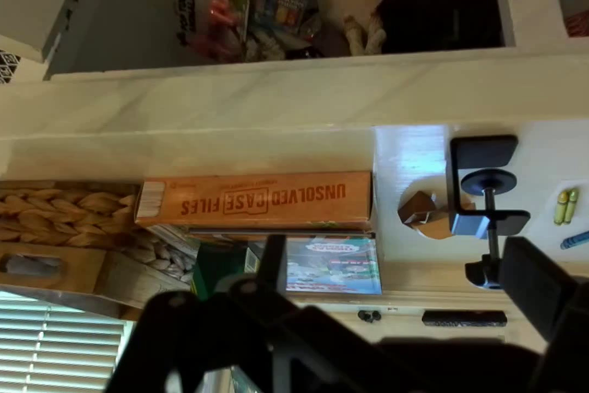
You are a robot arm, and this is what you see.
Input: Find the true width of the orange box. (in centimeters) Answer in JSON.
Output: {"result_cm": 5.5}
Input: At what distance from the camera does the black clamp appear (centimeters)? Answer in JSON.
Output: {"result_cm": 33.2}
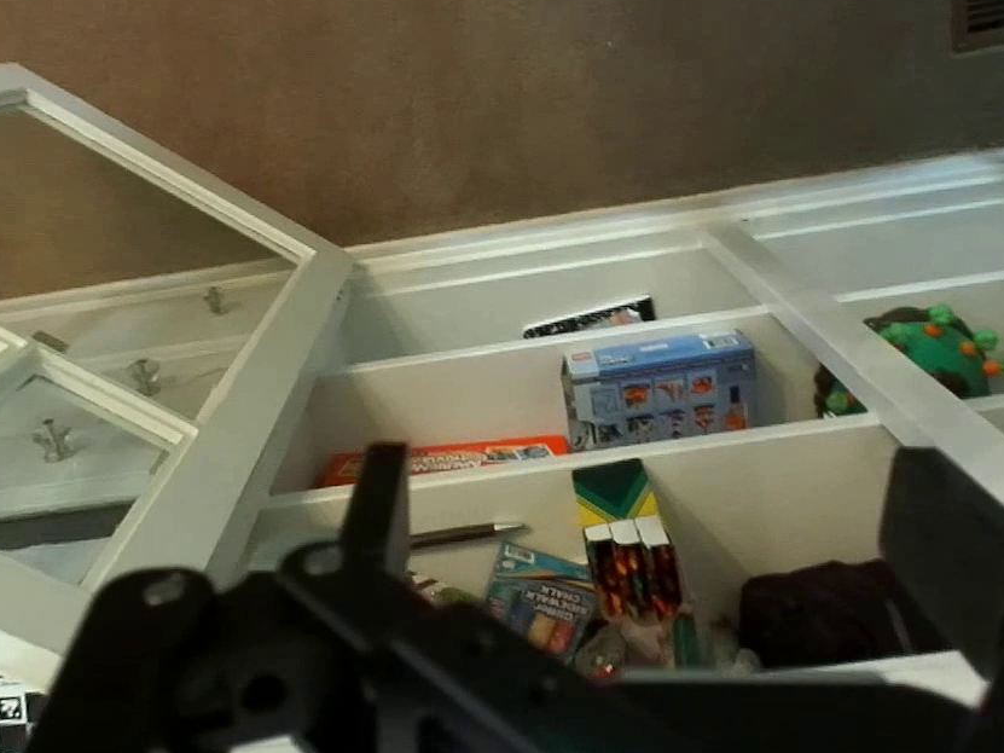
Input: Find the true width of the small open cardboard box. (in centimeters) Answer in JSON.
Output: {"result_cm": 6.1}
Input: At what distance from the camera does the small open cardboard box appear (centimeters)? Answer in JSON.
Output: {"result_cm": 65.3}
